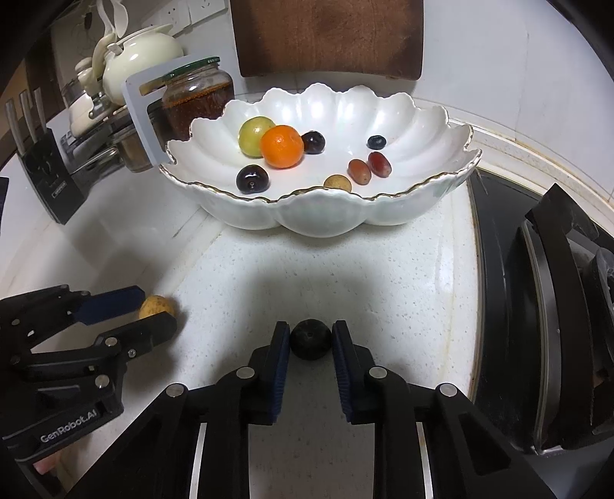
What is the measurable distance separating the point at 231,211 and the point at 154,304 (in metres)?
0.08

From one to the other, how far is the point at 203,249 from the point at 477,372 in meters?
0.22

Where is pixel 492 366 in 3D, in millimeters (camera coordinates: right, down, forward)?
(109, 62, 100)

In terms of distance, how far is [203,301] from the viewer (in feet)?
0.50

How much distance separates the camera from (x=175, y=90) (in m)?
0.20

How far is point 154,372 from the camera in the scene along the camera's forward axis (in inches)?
4.70

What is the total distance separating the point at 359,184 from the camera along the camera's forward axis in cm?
20.0

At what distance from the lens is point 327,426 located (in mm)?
99

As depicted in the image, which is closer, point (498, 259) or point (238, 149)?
point (498, 259)

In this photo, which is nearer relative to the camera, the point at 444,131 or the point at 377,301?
the point at 377,301

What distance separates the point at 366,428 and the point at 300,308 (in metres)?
0.08

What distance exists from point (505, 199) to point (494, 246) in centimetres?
9.1

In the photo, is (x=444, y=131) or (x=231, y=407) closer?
(x=231, y=407)

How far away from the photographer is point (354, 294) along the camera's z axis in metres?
0.15

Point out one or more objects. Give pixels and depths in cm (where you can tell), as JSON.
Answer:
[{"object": "green fruit", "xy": [255, 135], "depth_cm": 22.7}, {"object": "black gas stove", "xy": [544, 326]}, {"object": "small dark fruit", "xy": [310, 339], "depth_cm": 11.6}, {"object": "wooden board", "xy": [326, 34]}, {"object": "cream teapot", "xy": [138, 57]}, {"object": "white scalloped bowl", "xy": [415, 114], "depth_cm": 22.1}]

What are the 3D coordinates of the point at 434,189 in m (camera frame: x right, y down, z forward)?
(0.063, -0.038, 0.104)

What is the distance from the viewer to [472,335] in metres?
0.12

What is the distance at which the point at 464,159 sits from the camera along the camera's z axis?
0.14 metres
